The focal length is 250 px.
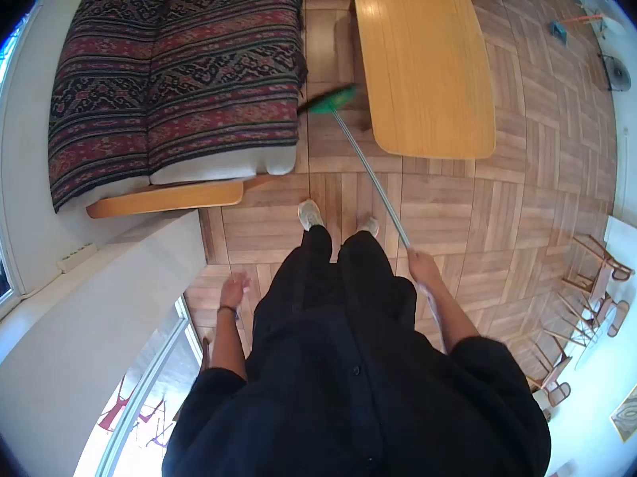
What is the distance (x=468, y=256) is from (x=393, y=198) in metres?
0.71

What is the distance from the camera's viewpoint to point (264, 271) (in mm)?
1421

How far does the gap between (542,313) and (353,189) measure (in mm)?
2527

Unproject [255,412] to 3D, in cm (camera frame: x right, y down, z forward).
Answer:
(-9.4, 25.0, 28.1)

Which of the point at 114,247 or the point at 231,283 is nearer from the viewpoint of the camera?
the point at 231,283

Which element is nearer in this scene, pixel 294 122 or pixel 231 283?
pixel 231 283

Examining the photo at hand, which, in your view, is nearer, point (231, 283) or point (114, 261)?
point (231, 283)

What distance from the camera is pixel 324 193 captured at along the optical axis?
1.28 m

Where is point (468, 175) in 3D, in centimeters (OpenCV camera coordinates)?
(91.3, -38.9, 126.9)

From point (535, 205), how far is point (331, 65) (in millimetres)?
1747

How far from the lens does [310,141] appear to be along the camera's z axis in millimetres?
1207

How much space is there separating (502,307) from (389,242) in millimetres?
1425

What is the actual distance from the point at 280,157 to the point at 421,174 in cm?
82.4

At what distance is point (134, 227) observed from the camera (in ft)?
2.50

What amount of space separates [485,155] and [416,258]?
2.298 feet

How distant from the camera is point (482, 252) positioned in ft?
4.75

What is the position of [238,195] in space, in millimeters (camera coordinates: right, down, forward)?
(-224, -121, 657)

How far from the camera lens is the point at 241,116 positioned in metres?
0.76

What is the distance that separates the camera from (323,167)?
4.109ft

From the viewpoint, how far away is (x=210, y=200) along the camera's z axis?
663mm

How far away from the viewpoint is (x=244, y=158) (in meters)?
0.83
